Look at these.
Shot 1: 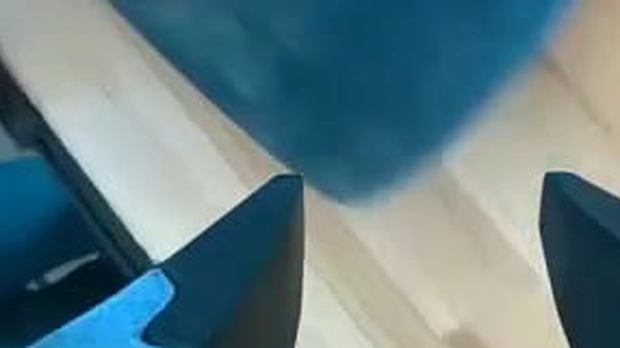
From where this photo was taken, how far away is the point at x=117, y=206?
The depth is 30 cm.

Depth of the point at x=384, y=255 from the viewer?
21 cm from the camera.

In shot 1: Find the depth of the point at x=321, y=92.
The camera is 19 cm from the point at x=321, y=92.

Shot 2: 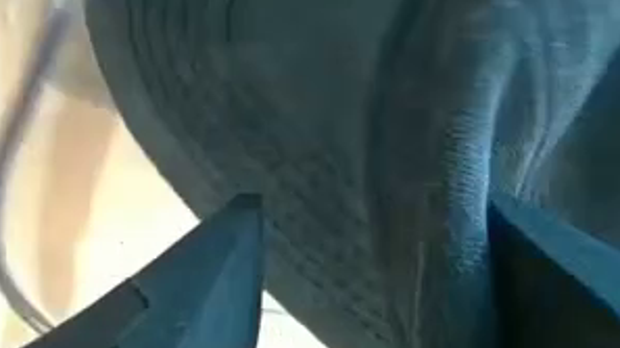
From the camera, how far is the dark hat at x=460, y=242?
It's 9 cm away.

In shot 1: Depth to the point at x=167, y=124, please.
About 26 cm.

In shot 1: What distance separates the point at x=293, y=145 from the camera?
20 cm, roughly.

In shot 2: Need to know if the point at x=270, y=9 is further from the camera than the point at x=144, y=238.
No.

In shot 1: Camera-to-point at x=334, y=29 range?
Roughly 18 cm from the viewpoint.

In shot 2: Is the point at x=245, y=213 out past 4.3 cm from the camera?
Yes.

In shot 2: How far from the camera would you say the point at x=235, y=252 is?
8 cm.

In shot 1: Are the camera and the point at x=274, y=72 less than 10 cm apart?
No.

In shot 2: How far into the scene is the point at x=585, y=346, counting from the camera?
The point at x=585, y=346 sits about 7 cm away.

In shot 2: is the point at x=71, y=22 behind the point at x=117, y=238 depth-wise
No.

